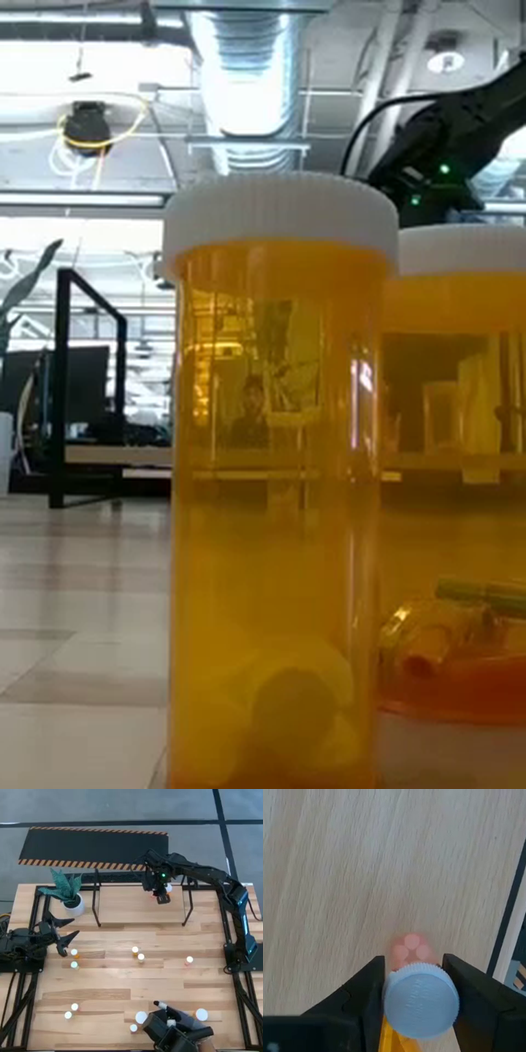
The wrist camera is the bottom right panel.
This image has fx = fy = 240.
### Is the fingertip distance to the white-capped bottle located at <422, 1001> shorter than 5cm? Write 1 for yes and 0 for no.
1

